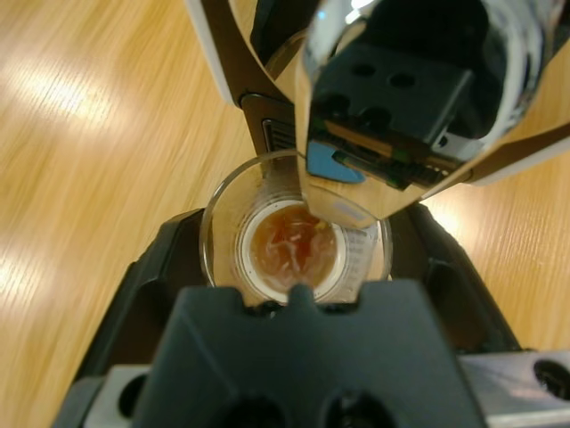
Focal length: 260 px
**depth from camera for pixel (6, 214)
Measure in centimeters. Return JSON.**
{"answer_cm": 20.1}

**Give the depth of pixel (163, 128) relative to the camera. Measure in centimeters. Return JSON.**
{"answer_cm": 21.5}

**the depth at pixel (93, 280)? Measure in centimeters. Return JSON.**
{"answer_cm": 19.7}

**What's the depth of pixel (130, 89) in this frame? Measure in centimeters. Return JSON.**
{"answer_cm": 21.9}

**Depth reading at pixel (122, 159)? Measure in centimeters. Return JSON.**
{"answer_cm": 21.0}

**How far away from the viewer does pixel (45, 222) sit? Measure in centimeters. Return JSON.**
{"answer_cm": 20.1}

